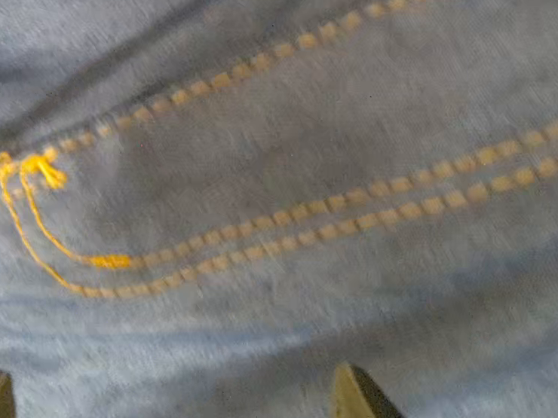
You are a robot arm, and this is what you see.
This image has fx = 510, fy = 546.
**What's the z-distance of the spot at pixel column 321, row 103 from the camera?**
Approximately 13.7 cm.

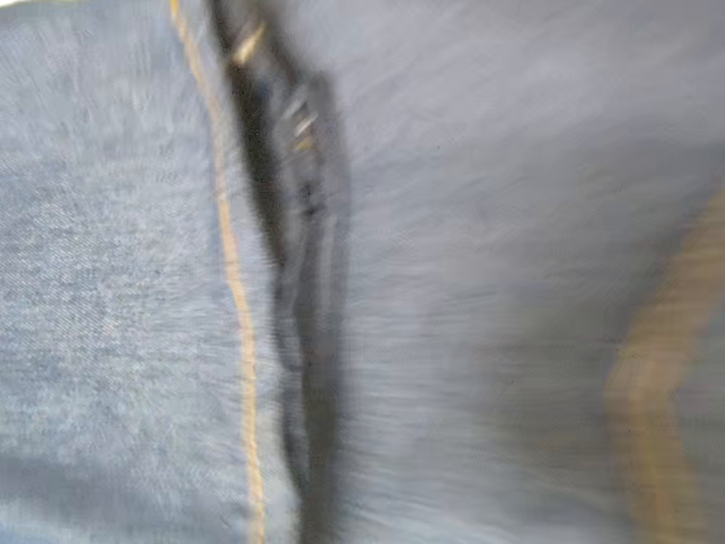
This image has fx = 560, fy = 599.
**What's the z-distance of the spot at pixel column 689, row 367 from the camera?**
Approximately 12.5 cm.

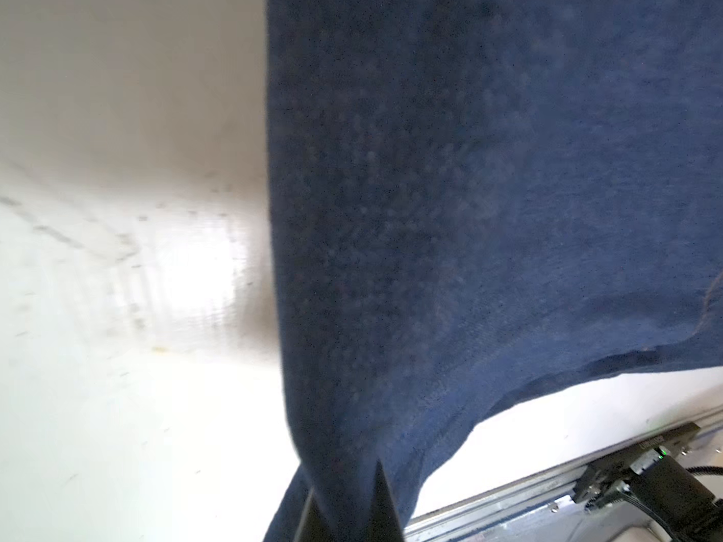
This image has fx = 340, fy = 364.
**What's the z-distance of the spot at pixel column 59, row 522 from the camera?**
Approximately 15.7 cm.

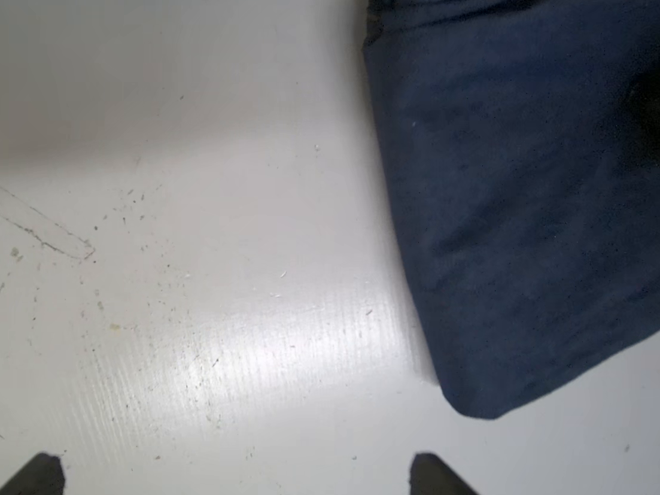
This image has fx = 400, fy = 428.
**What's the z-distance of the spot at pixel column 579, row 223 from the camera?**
Approximately 26.7 cm.

